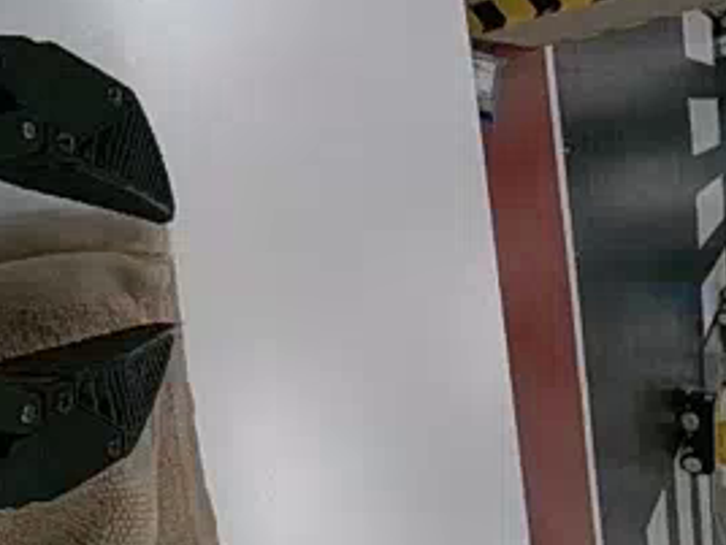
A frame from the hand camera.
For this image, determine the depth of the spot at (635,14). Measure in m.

about 2.111 m

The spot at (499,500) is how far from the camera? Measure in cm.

about 44.2 cm

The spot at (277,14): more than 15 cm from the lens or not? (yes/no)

yes

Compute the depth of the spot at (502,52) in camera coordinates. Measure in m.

about 2.390 m

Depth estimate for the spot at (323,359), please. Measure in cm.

about 30.4 cm

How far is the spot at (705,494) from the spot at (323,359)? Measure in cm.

about 643.1 cm

